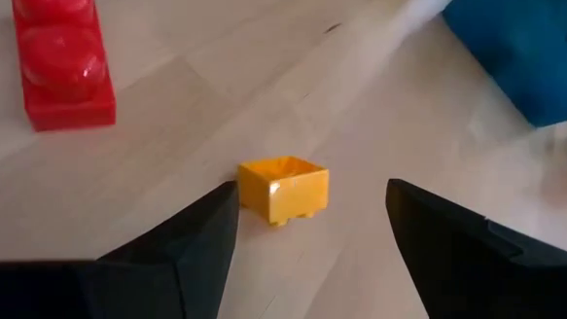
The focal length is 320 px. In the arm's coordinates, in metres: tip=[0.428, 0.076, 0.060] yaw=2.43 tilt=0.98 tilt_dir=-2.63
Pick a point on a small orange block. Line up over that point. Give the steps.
Small orange block: at (282, 189)
Where the gripper would land: (265, 221)
Offset right in the image ≈ 0.005 m
Offset up in the image ≈ 0.013 m
Image right, in the arm's axes = (cos(yaw), sin(yaw)) = (cos(2.43), sin(2.43)) = (-0.757, 0.653)
Image up, in the arm's axes = (-sin(yaw), cos(yaw)) = (-0.653, -0.757)
Move = offset right × image right + offset up × image up = 0.005 × (-0.757, 0.653) + 0.013 × (-0.653, -0.757) = (-0.012, -0.007) m
New position = tip + move = (0.428, 0.076) + (-0.012, -0.007) = (0.416, 0.069) m
Distance to move = √((-0.012)² + (-0.007)²) = 0.014 m
Lined up already (within 0.02 m)? 0.014 < 0.02, so yes
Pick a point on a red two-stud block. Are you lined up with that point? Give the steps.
Red two-stud block: at (60, 52)
Where the gripper would land: (265, 221)
Offset right in the image ≈ -0.091 m
Offset up in the image ≈ 0.049 m
Image right, in the arm's axes = (cos(yaw), sin(yaw)) = (cos(2.43), sin(2.43)) = (-0.757, 0.653)
Image up, in the arm's axes = (-sin(yaw), cos(yaw)) = (-0.653, -0.757)
Move = offset right × image right + offset up × image up = -0.091 × (-0.757, 0.653) + 0.049 × (-0.653, -0.757) = (0.037, -0.097) m
New position = tip + move = (0.428, 0.076) + (0.037, -0.097) = (0.465, -0.021) m
Distance to move = √(0.037² + (-0.097)²) = 0.104 m
Lined up (within 0.02 m)? 0.104 ≥ 0.02, so no
